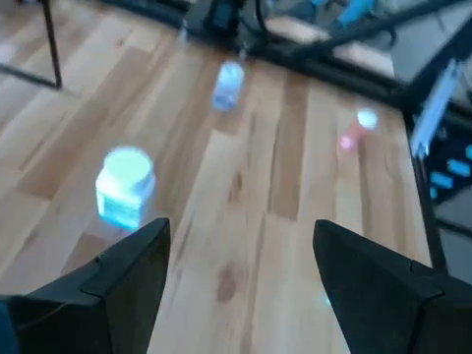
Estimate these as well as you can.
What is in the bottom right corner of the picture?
It is a black gripper finger.
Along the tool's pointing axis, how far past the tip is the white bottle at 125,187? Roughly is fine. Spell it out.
One hundred fifty-two millimetres.
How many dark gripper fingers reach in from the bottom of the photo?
There are two gripper fingers.
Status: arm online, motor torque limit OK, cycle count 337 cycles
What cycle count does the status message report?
337 cycles
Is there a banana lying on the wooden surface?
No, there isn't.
